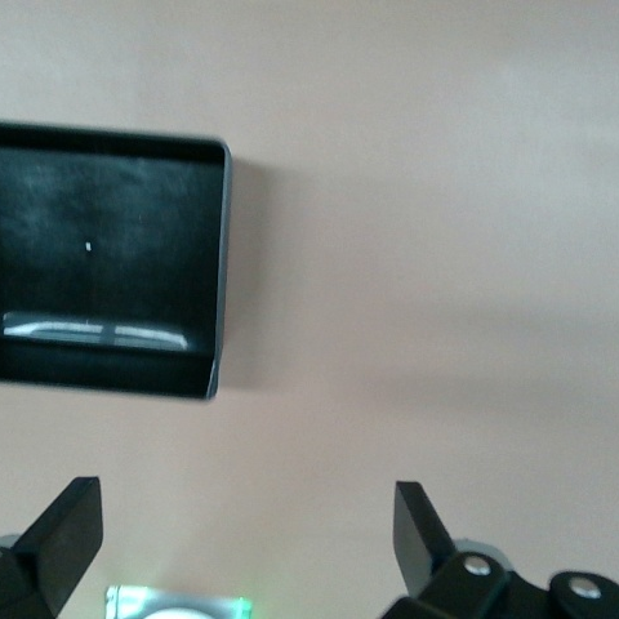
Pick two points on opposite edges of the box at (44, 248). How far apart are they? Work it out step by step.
Actual size ~ 25.4 cm
Edge pixels: (33, 382), (54, 127)
Size in the image = sqrt((54 - 33)**2 + (382 - 127)**2) = 256 px
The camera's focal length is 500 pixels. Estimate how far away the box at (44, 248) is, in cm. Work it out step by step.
Depth = focal length * actual size / size in the image = 500 * 25.4 / 256 = 49.6 cm
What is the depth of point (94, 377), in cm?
51.1
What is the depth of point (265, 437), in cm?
59.9
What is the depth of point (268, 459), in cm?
60.7
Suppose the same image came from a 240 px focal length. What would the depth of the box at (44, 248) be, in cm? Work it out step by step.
Depth = focal length * actual size / size in the image = 240 * 25.4 / 256 = 23.8 cm
